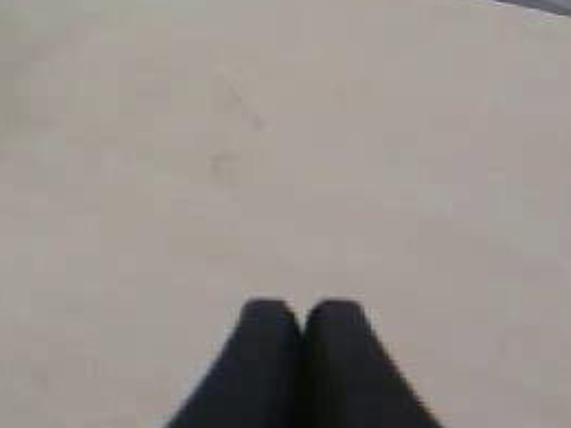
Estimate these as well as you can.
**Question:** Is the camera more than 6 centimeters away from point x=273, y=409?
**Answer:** yes

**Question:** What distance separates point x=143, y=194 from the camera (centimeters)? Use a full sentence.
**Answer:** Point x=143, y=194 appears at a camera distance of 48.1 centimeters.

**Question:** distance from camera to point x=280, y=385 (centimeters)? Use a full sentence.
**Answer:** The z-distance from the camera to point x=280, y=385 is 9.7 centimeters.

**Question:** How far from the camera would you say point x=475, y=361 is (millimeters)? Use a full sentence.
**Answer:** Measured from the camera, point x=475, y=361 is 410 millimeters away.

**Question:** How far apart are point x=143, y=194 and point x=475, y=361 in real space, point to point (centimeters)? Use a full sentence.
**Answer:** The actual distance between point x=143, y=194 and point x=475, y=361 is close to 16.3 centimeters.

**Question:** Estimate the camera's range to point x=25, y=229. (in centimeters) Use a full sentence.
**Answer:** Relative to the camera, point x=25, y=229 sits at a depth of 45.3 centimeters.

